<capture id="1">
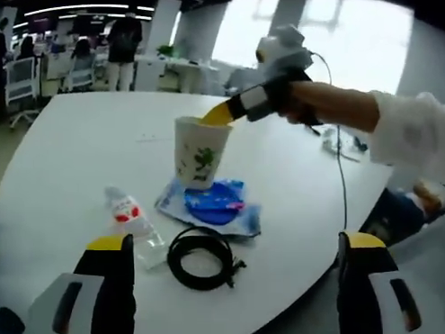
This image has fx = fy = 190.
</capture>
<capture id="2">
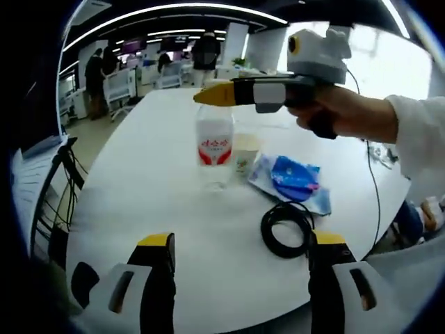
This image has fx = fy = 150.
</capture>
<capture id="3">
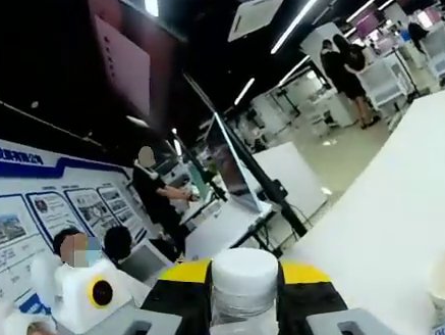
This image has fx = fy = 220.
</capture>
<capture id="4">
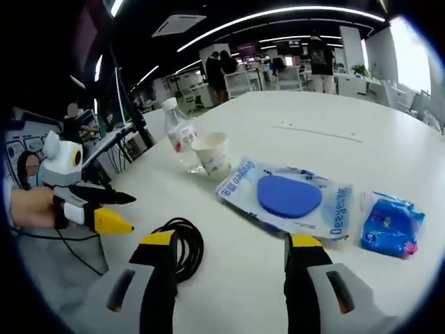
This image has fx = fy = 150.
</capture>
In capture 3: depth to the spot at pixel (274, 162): 81.5 inches
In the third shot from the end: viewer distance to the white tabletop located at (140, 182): 11.1 inches
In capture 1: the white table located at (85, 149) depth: 17.7 inches
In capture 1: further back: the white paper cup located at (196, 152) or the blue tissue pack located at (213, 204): the blue tissue pack
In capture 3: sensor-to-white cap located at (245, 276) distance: 3.7 inches
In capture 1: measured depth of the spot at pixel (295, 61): 8.7 inches
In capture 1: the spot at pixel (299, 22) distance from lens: 88.1 inches
